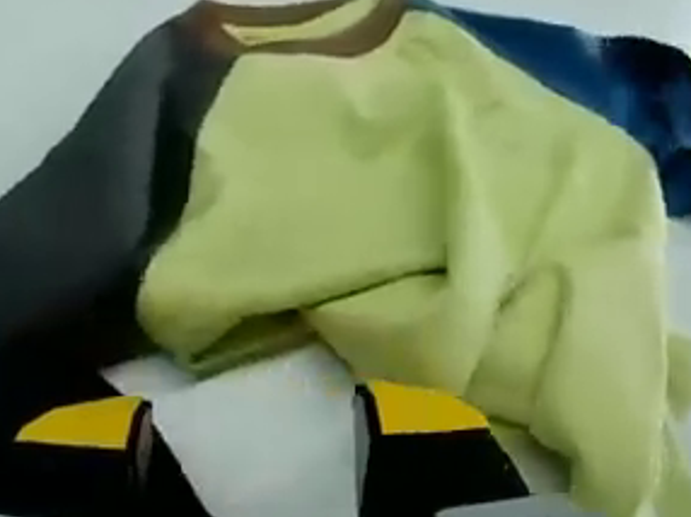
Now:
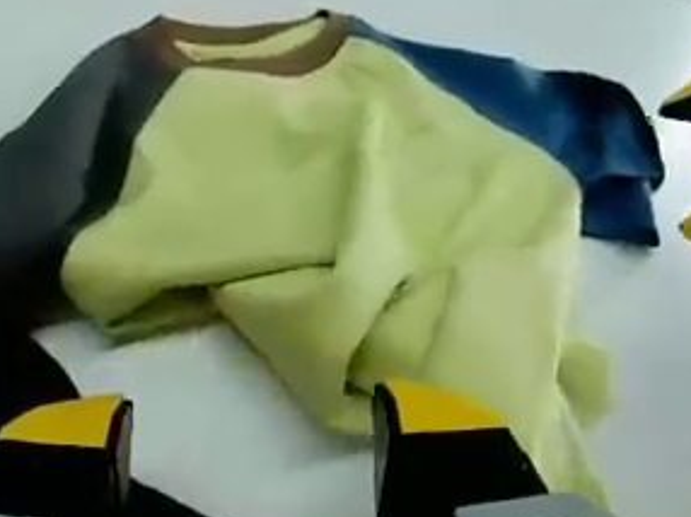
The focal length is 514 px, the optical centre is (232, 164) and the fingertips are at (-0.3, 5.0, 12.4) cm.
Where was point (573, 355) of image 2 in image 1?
[672, 350]
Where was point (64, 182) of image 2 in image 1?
[126, 197]
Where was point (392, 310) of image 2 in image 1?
[500, 319]
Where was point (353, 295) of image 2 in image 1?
[465, 308]
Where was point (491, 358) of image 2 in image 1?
[605, 365]
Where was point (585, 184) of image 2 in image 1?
[660, 160]
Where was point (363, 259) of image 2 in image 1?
[471, 266]
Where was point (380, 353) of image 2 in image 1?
[491, 368]
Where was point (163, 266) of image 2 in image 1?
[248, 290]
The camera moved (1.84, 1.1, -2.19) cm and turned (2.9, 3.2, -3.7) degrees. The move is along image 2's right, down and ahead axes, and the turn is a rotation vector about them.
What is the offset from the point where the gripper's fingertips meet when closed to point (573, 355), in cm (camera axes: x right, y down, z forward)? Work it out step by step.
Match in image 1: (672, 350)
Lens distortion: too large to triangulate
Depth ≈ 17.9 cm
Right of the camera ≈ 15.1 cm
Down from the camera ≈ 8.5 cm
Offset = (right, down, depth) - fingertips = (15.1, 8.5, 17.9) - (-0.3, 5.0, 12.4) = (15.4, 3.5, 5.5) cm
Between the fingers? no
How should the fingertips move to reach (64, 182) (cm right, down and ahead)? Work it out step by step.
Match in image 1: (126, 197)
Lens distortion: small
Corrected for the turn = (126, 197) rotated by (-2.9, -3.2, 3.7) degrees = (92, 216)
Parallax in y = 216 - 182 = 34 px
Pixels from centre = 216 - 164 = 52 px
Depth = (focal length * move down - pixels from centre * move ahead) / parallax = (514 * 1.1 - 52 * (-2.19)) / 34 = (565.4 - (-113.88)) / 34 = 679.28 / 34 = 20.0 cm
Right of the camera ≈ -6.8 cm
Down from the camera ≈ 0.7 cm
Offset = (right, down, depth) - fingertips = (-6.8, 0.7, 20.0) - (-0.3, 5.0, 12.4) = (-6.5, -4.3, 7.6) cm
Between the fingers? no
